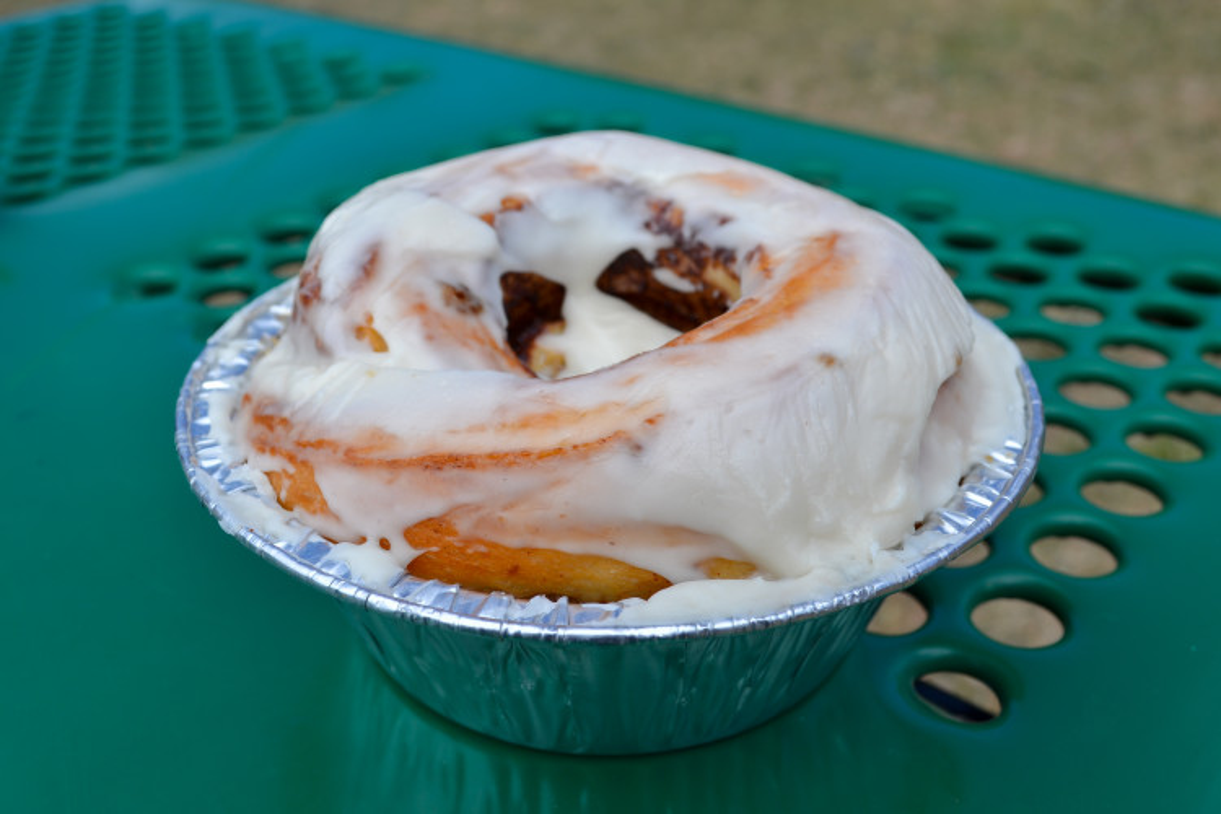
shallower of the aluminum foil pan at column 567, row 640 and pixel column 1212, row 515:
The aluminum foil pan at column 567, row 640.
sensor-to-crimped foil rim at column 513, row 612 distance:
23.3 centimeters.
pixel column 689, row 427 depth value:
23.9 centimeters.
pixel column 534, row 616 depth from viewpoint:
23.3 centimeters.
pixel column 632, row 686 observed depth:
24.6 centimeters.
